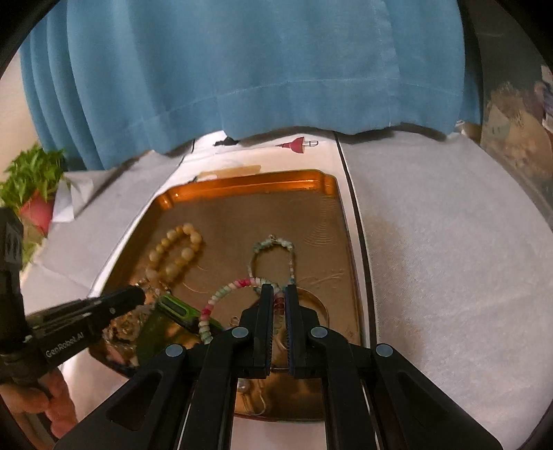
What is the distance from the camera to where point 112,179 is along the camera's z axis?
47.3 centimetres

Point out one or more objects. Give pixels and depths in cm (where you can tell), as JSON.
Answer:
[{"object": "pale green bead bracelet", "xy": [273, 249]}, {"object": "green-and-black band", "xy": [176, 308]}, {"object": "potted plant", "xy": [33, 187]}, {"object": "copper tray", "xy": [242, 183], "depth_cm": 27.4}, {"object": "yellow bead bracelet", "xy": [175, 253]}]

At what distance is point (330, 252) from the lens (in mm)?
184

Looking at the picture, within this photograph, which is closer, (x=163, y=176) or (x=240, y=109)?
(x=240, y=109)

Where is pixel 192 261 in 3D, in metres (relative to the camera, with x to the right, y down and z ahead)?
(-0.087, 0.028, 0.206)

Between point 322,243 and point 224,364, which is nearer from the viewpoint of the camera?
point 224,364

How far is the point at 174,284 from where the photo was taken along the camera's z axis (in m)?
0.188

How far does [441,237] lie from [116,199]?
0.562 m

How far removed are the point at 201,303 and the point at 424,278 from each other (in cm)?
19.1

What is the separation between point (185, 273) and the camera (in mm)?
196

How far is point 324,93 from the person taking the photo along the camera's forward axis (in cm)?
27.8

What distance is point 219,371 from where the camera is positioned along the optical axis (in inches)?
2.27

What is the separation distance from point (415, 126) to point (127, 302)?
0.547m

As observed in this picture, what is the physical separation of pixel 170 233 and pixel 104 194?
40.9cm

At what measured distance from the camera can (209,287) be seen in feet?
0.593

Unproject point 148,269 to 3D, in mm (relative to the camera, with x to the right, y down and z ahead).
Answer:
(-138, 38, 197)

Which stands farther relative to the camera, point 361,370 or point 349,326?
point 349,326

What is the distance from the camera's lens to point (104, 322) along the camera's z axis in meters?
0.111
